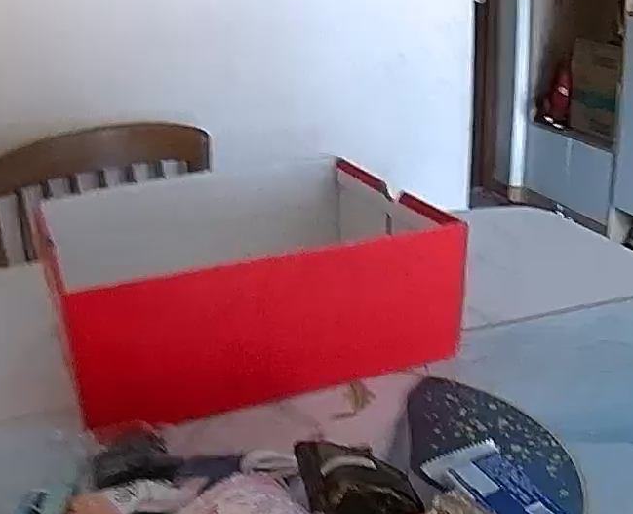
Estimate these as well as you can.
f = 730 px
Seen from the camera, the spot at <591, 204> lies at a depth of 298.3cm.
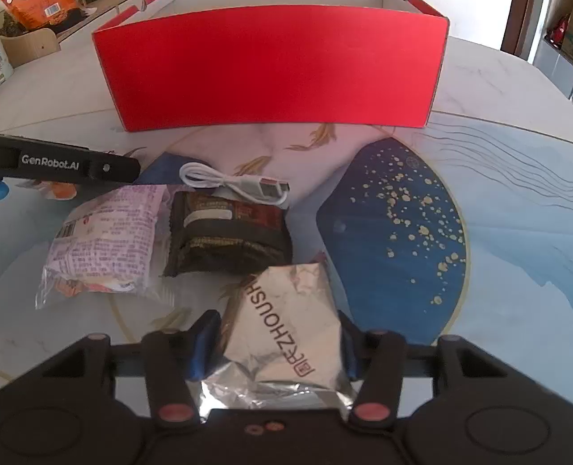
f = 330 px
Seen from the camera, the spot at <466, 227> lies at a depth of 20.7cm.
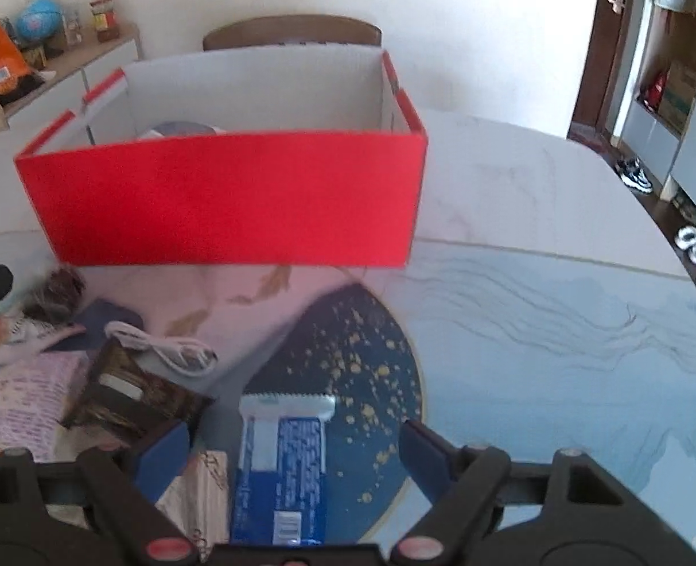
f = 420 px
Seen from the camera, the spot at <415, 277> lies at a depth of 30.7cm.
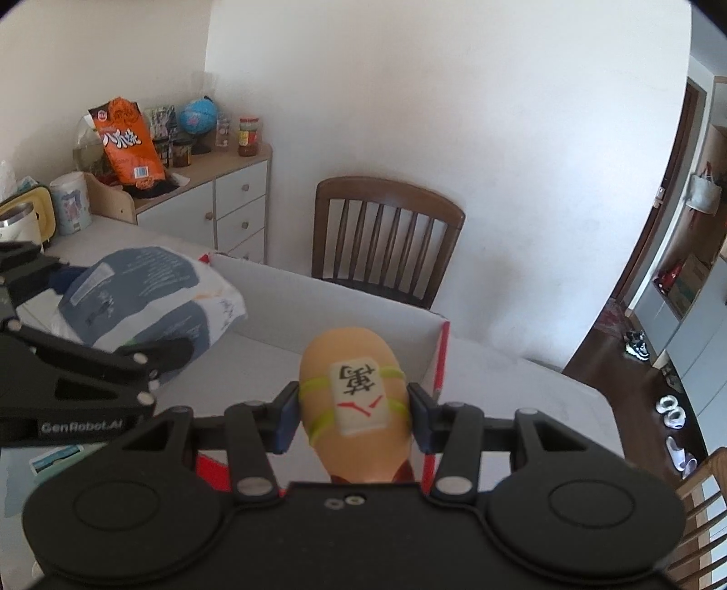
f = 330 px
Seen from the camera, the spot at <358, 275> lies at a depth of 115.9cm.
